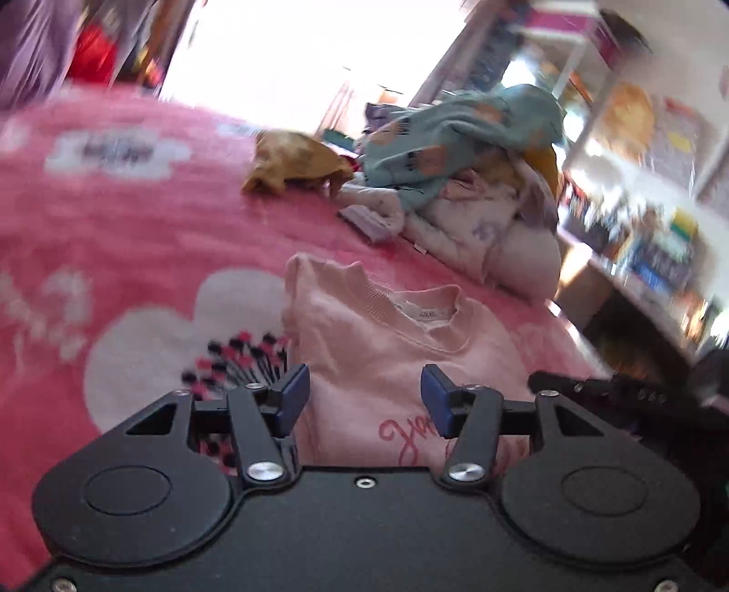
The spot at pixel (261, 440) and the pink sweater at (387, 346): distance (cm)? 13.4
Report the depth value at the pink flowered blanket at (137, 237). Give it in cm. 22.1
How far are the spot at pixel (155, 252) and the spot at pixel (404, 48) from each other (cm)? 361.4
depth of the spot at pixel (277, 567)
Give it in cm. 3.7
